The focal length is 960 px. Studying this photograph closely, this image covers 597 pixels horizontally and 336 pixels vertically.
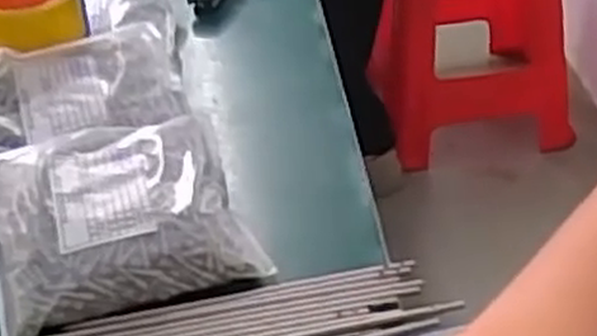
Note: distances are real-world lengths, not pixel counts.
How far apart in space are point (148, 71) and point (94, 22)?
87 millimetres

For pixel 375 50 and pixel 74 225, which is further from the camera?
pixel 375 50

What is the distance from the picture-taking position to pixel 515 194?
1776mm

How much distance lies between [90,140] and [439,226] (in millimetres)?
1069

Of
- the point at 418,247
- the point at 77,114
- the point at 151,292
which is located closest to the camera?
the point at 151,292

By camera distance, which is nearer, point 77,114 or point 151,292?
point 151,292

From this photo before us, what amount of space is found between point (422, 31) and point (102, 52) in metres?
0.979

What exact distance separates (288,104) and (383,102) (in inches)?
35.50

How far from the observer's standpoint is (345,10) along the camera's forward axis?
1653 millimetres

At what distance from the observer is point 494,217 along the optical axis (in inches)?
69.15

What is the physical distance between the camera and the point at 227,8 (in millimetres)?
984

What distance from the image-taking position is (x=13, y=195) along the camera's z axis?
0.726 m

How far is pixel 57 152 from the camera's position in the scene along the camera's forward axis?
75.0cm

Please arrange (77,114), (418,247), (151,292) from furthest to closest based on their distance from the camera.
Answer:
(418,247) > (77,114) > (151,292)

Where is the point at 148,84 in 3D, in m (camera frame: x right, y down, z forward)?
(-0.128, -0.072, 0.834)

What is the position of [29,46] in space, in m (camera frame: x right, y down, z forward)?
(-0.233, -0.106, 0.848)

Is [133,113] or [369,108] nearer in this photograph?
[133,113]

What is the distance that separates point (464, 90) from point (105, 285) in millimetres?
1199

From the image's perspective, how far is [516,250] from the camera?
172.9cm

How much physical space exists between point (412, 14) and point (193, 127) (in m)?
0.995

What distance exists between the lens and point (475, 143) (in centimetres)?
178.2

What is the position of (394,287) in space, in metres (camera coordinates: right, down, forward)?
(0.067, 0.083, 0.670)

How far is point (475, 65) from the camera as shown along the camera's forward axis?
2.002 m
